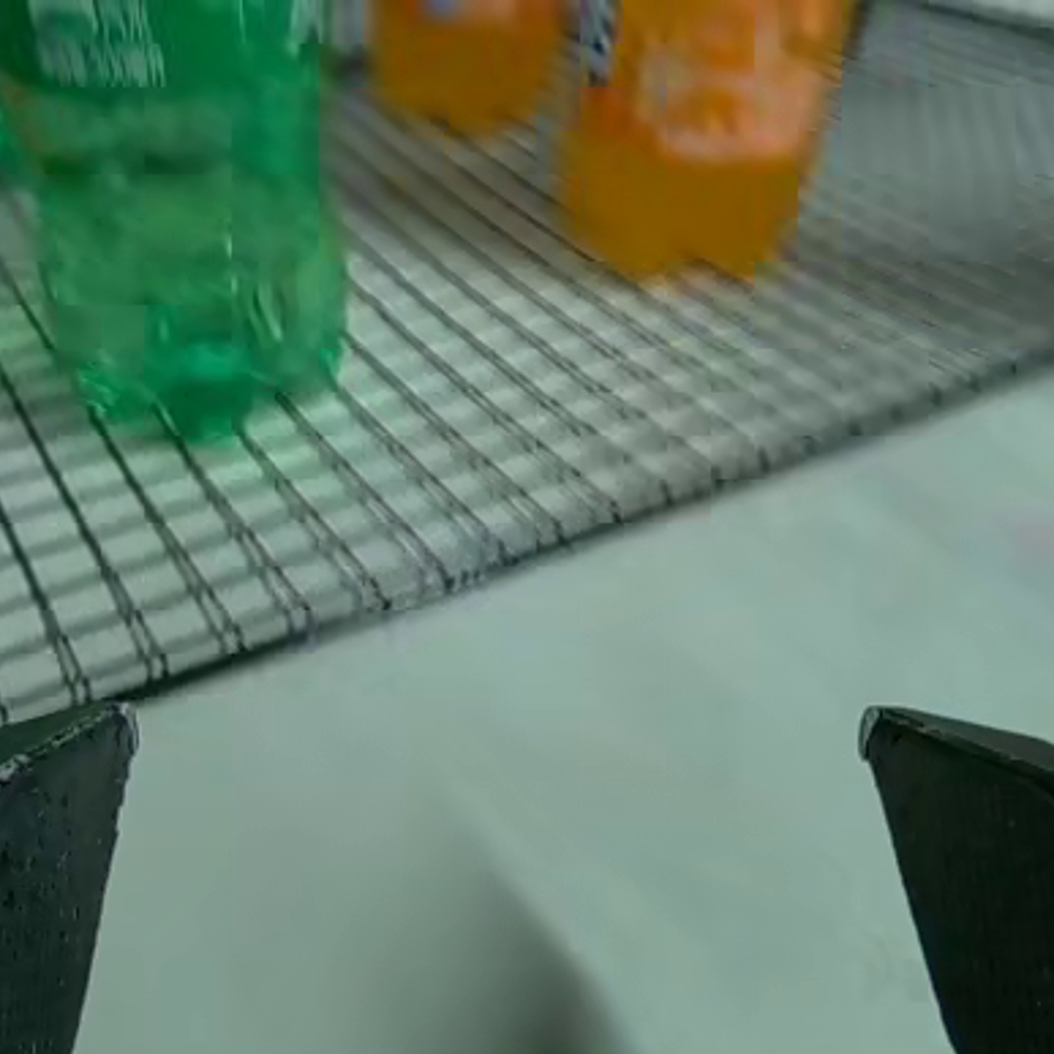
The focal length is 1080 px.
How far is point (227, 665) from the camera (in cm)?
17.4
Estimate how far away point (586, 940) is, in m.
0.138
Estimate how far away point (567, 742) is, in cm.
16.2
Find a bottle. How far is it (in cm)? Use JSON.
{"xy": [162, 115], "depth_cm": 17.3}
